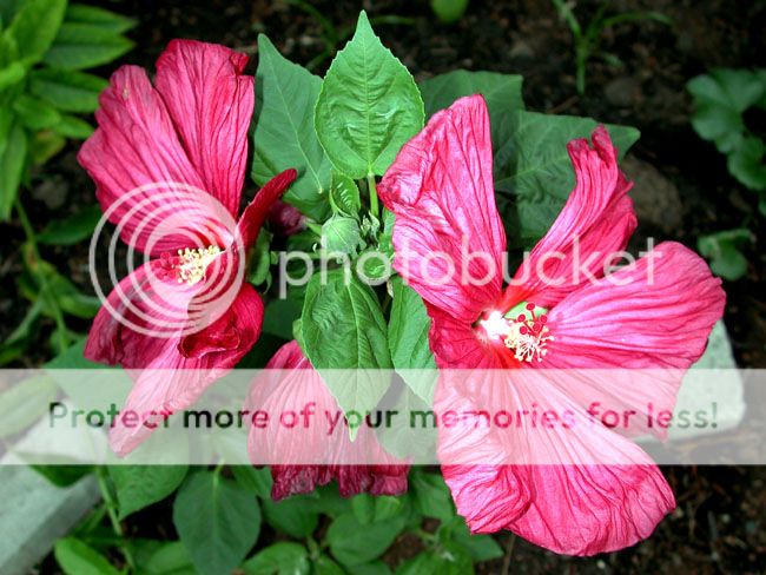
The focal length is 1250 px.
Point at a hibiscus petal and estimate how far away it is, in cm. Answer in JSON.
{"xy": [543, 487], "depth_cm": 52.5}
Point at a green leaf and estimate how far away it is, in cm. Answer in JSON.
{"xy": [290, 131], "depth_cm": 57.5}
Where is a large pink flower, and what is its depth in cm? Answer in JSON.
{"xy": [546, 332], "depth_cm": 55.8}
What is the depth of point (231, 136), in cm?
54.0
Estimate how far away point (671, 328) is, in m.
0.537
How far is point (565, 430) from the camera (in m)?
0.545
